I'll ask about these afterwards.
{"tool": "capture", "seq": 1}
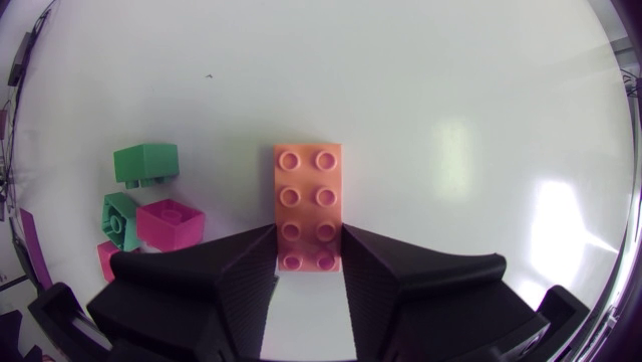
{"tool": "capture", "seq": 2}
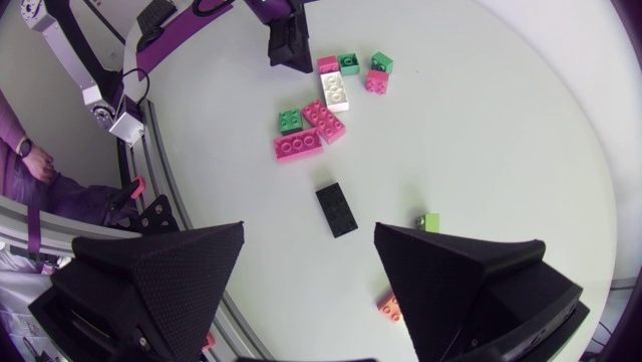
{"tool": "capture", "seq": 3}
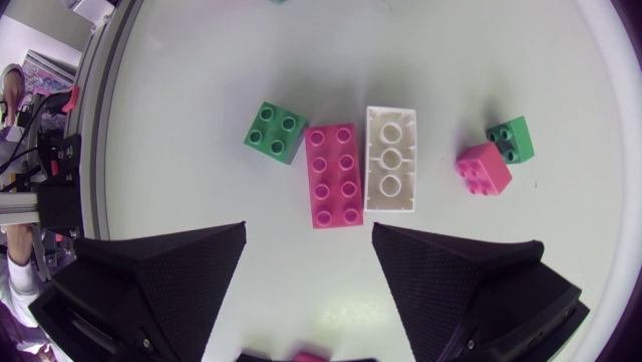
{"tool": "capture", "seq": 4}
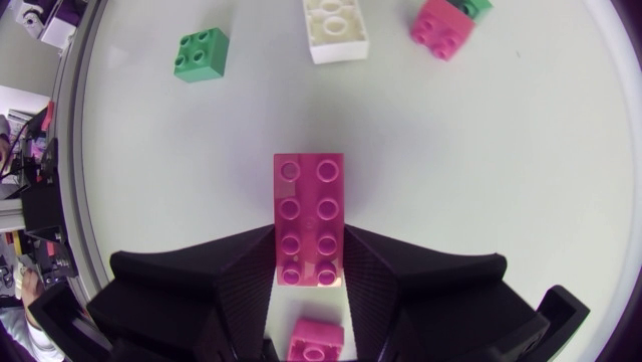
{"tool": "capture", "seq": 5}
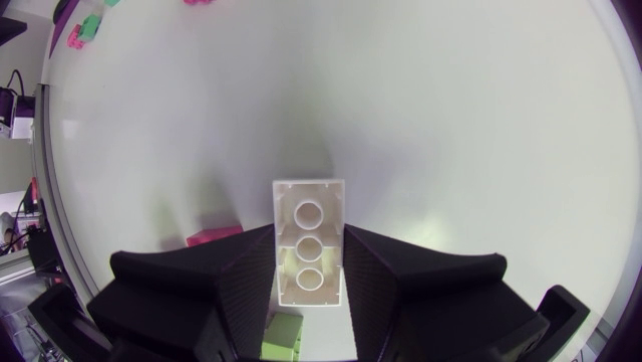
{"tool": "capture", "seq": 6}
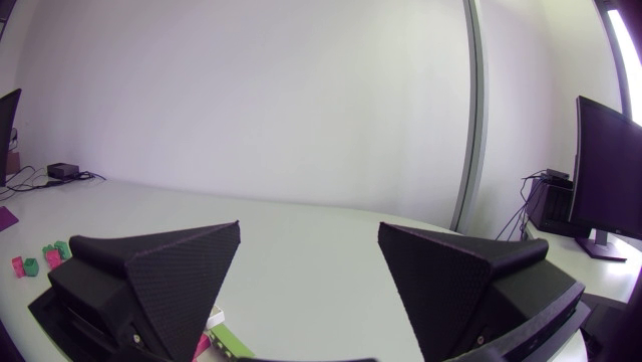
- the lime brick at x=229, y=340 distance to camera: 18.4 cm
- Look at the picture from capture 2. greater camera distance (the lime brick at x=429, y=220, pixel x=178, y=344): the lime brick at x=429, y=220
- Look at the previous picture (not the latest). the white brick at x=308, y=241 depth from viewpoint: 10.2 cm
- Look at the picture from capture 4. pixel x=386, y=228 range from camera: 12.4 cm
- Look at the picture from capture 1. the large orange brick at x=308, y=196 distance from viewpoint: 10.7 cm
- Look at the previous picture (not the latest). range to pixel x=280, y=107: 12.1 cm
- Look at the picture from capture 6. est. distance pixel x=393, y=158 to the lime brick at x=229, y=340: 77.1 cm
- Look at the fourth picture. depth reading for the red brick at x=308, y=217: 10.0 cm
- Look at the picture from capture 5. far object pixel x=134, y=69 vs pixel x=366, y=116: pixel x=134, y=69
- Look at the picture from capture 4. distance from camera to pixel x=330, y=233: 9.9 cm
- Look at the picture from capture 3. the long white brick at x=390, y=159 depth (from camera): 13.2 cm
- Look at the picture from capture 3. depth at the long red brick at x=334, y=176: 13.6 cm
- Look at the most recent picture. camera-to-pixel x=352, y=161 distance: 80.0 cm
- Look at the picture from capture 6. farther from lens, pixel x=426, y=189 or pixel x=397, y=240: pixel x=426, y=189
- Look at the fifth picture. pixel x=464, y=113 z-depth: 10.6 cm
